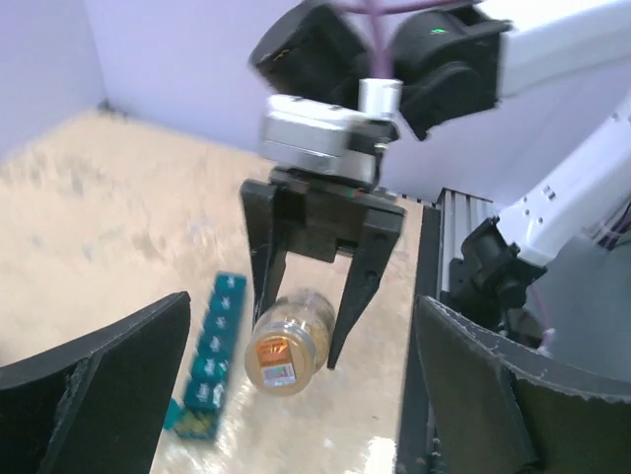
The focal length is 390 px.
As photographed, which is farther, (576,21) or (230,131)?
(230,131)

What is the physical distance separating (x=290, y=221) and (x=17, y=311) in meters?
0.387

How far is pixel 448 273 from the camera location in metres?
0.599

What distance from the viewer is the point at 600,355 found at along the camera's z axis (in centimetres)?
52.2

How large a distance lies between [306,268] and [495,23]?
1.276 feet

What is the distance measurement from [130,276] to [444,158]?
0.563m

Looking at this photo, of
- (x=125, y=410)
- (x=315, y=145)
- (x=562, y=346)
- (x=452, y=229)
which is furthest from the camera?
(x=452, y=229)

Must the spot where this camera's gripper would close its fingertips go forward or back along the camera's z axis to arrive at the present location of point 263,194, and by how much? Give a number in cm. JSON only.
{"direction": "forward", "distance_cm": 7.9}

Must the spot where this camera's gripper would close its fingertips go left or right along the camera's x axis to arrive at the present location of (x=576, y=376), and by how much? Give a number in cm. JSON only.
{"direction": "right", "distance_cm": 5.8}

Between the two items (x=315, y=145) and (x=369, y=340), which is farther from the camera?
(x=369, y=340)

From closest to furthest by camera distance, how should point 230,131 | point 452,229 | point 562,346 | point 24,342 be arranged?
point 24,342
point 562,346
point 452,229
point 230,131

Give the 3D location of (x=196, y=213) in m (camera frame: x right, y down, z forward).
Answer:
(-0.198, -0.042, 0.608)

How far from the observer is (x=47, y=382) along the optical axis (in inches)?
2.74

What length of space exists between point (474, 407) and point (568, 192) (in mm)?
365

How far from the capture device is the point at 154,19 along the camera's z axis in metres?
0.686

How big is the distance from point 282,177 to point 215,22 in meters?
0.564

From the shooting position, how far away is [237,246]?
1.878 feet

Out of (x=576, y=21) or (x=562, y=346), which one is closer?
(x=576, y=21)

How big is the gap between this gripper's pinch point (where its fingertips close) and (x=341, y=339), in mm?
124

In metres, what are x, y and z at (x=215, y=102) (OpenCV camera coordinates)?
(-0.211, -0.273, 0.759)

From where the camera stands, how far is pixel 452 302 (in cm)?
54.7

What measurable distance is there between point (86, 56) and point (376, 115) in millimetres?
795

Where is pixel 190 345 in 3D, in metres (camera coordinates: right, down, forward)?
(-0.154, 0.123, 0.450)

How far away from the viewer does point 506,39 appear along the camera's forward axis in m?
0.248

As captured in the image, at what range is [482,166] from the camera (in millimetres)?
709

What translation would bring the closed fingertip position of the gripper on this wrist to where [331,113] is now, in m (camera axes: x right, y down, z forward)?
(0.013, -0.083, 0.028)

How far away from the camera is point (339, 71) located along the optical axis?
0.853 feet
